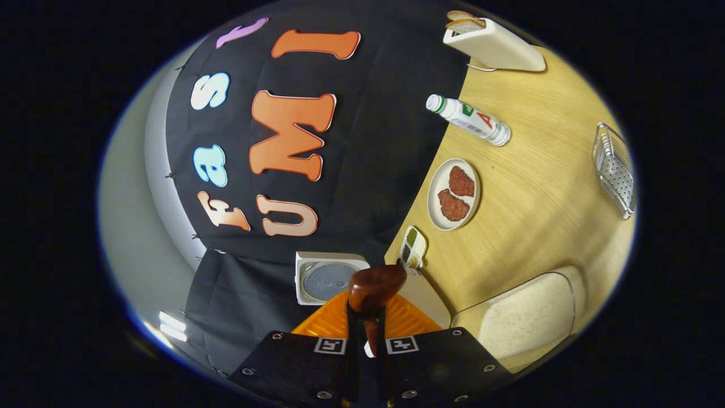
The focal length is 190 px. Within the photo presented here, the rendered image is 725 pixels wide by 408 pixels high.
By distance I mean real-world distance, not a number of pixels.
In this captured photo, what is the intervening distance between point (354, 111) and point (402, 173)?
32.4 cm

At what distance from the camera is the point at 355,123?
55.6cm

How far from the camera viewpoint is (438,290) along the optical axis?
447mm

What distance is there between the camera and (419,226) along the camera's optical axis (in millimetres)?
651

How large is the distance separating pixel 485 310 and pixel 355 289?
364 mm

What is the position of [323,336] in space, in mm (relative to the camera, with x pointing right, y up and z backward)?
(-20, -72, -68)

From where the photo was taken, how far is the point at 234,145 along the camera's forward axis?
1.809ft

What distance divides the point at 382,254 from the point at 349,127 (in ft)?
2.42

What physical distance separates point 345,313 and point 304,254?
0.38 meters

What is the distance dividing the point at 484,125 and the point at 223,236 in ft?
4.00

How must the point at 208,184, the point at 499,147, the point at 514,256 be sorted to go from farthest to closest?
the point at 208,184
the point at 499,147
the point at 514,256

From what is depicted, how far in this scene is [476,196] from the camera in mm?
355

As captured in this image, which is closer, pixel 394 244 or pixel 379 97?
pixel 379 97

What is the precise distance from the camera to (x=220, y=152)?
0.55 m

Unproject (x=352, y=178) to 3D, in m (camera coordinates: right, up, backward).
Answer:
(-0.043, 0.129, -0.694)

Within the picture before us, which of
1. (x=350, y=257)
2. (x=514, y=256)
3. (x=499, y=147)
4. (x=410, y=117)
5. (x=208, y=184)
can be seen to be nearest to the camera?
(x=514, y=256)

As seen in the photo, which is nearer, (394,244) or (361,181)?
(361,181)

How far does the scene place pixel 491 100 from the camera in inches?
11.63

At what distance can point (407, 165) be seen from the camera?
66.8 cm

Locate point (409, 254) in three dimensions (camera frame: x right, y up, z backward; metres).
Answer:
(0.172, -0.197, -0.656)

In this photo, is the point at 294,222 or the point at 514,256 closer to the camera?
the point at 514,256

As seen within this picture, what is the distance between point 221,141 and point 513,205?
0.96 metres

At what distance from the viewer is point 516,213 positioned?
10.00 inches
